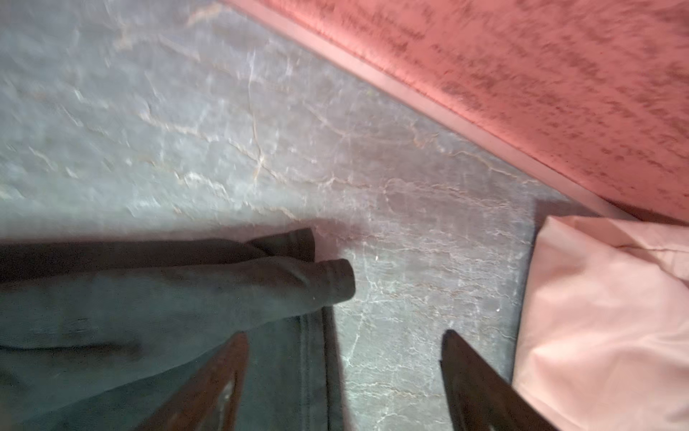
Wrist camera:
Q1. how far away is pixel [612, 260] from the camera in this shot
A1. Roughly 20.7 centimeters from the viewpoint.

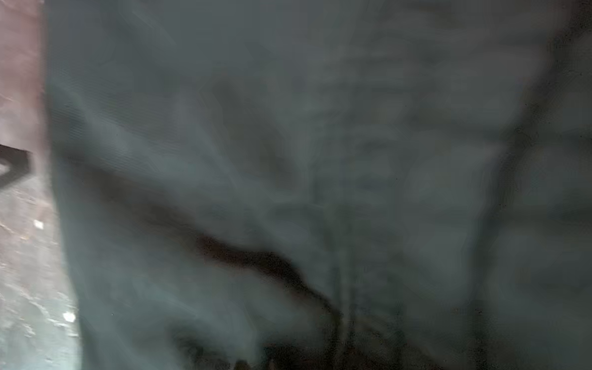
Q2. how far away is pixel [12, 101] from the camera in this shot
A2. Roughly 28.8 centimeters from the viewpoint.

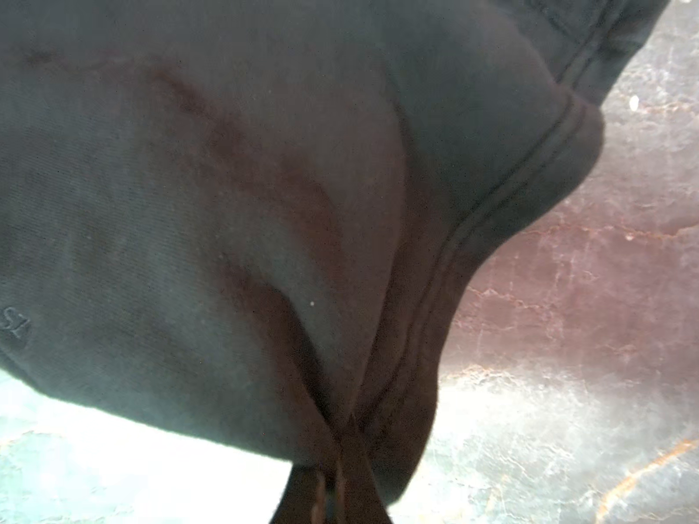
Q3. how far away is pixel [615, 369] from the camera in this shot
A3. Roughly 18.0 centimeters from the viewpoint.

